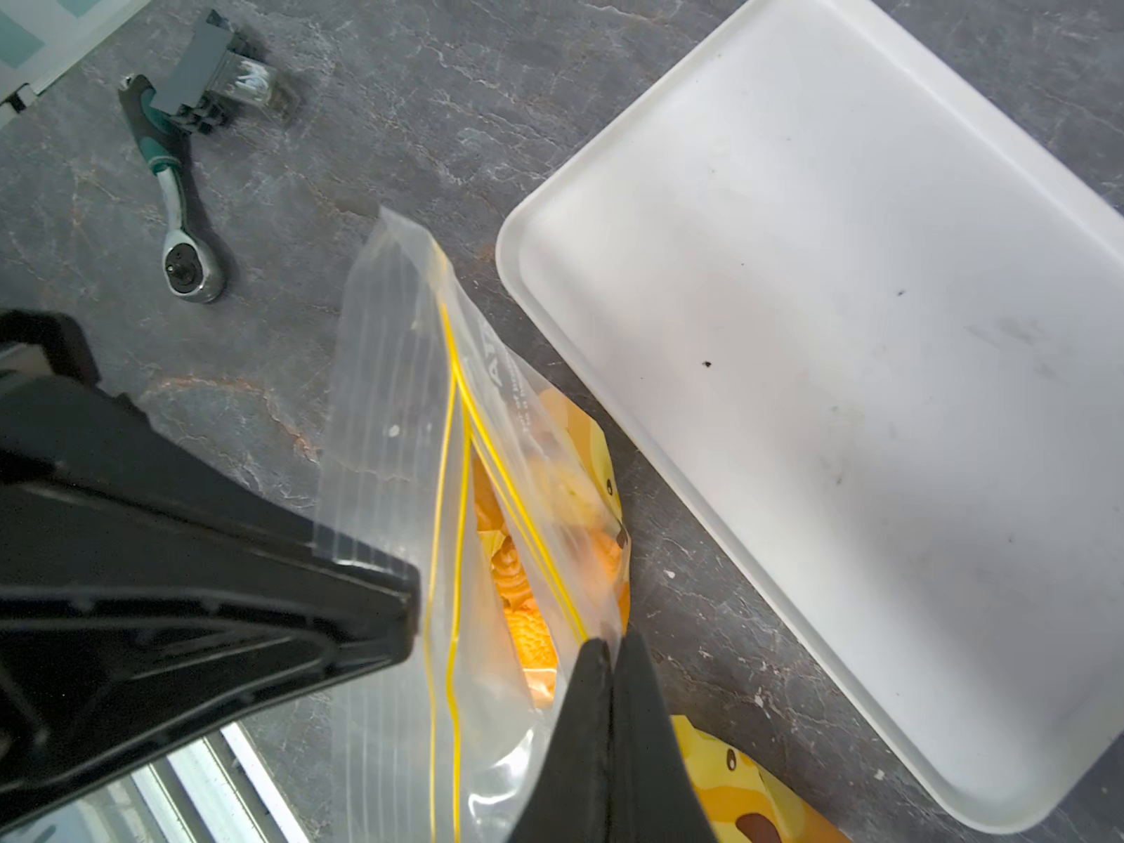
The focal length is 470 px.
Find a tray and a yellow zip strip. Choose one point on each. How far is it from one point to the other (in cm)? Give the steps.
Tray: pixel (952, 408), depth: about 25.6 cm
Yellow zip strip: pixel (572, 619), depth: about 11.1 cm
Gap across the image: about 20.1 cm
Depth gap = 25.6 - 11.1 = 14.5 cm
Straight-line distance = sqrt(gap across the image^2 + depth gap^2) = sqrt(20.1^2 + 14.5^2) = 24.8 cm
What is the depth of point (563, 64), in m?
0.30
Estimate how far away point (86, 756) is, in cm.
8.6
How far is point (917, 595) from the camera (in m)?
0.24
